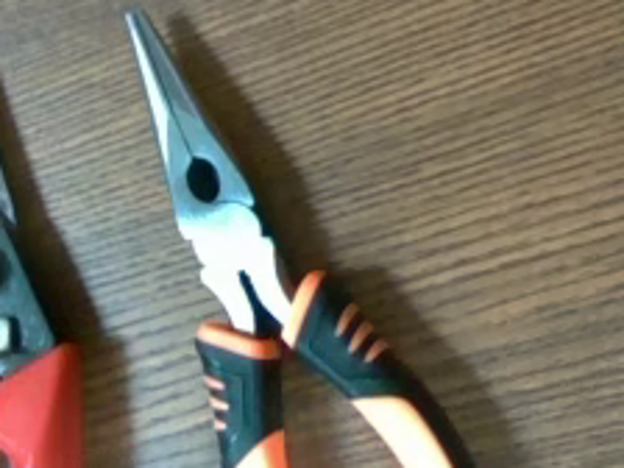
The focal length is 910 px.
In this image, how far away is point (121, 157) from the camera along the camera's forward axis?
0.228 meters

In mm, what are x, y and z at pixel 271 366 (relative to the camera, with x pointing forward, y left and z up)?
(200, 8, -29)

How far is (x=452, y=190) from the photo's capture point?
205 millimetres

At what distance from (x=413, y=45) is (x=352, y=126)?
0.077ft

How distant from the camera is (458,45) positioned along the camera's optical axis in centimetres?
20.7

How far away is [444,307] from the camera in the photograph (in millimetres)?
203

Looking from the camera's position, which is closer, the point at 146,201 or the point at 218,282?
the point at 218,282

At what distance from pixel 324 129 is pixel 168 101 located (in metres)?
0.036

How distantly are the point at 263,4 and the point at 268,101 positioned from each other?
24mm

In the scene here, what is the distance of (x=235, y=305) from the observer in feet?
0.665

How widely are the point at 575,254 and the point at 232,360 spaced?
7.9cm

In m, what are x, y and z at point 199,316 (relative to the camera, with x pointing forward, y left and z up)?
(0.219, 0.026, -0.020)

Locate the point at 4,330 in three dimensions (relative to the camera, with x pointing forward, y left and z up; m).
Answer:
(0.219, 0.071, -0.022)

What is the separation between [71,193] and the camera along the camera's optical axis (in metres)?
0.231

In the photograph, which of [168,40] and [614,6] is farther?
[168,40]

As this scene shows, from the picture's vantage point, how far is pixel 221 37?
8.77 inches

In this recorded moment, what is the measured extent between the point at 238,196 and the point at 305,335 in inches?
1.39

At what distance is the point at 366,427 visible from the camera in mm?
206

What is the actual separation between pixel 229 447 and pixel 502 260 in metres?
0.073

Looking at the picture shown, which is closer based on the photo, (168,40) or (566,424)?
(566,424)

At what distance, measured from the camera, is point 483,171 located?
0.666ft
